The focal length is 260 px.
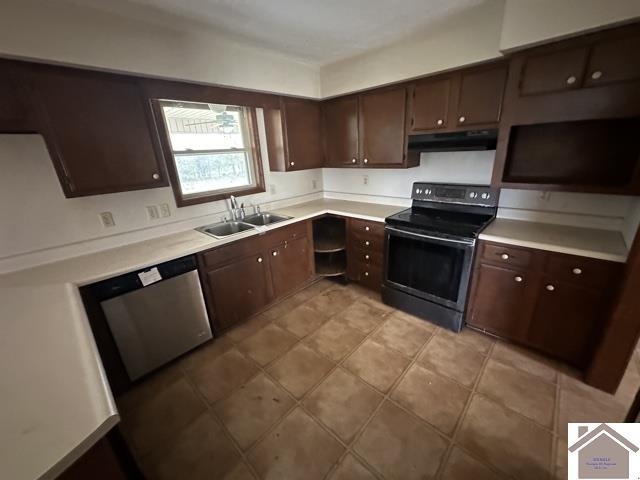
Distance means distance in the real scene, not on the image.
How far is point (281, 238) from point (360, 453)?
182cm

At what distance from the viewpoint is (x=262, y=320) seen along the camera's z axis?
2.59m

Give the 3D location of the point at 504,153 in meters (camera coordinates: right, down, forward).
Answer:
(1.36, -0.64, 1.93)

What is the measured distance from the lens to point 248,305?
8.29 feet

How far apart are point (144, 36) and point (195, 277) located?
5.53ft

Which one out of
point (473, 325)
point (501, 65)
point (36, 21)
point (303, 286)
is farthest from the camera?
point (303, 286)

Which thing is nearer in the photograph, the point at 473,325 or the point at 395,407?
the point at 395,407

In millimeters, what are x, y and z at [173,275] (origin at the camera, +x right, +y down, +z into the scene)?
(-1084, 263, 1936)

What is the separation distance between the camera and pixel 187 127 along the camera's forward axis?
2.36m

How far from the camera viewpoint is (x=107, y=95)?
1.71m

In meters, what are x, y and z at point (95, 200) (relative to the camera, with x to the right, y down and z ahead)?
(-1.68, -0.30, 1.96)

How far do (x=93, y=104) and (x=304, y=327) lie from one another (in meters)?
2.27

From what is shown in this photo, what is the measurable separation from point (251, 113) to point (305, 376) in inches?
99.8

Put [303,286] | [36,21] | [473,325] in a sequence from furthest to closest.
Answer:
[303,286] > [473,325] > [36,21]

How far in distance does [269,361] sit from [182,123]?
7.14ft

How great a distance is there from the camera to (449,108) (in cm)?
213

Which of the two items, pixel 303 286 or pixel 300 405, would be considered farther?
pixel 303 286

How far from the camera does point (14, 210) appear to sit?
169 centimetres

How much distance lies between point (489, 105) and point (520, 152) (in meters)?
0.51

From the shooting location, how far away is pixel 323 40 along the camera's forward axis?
218cm

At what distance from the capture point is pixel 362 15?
181 centimetres

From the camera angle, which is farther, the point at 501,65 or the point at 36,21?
the point at 501,65

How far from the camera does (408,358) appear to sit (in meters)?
2.06
